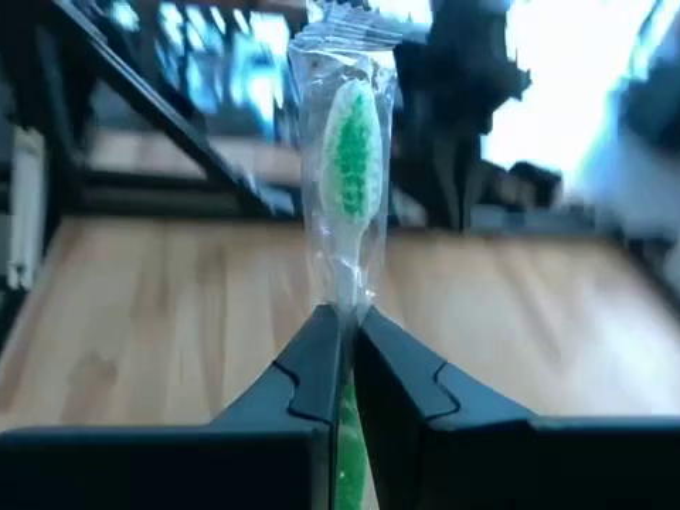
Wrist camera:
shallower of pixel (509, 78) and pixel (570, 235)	Pixel (509, 78)
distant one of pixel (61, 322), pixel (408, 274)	Pixel (408, 274)
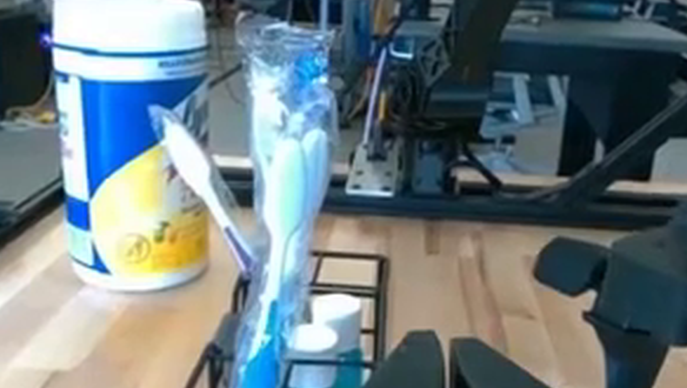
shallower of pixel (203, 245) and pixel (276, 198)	Pixel (276, 198)
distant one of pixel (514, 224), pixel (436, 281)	Pixel (514, 224)
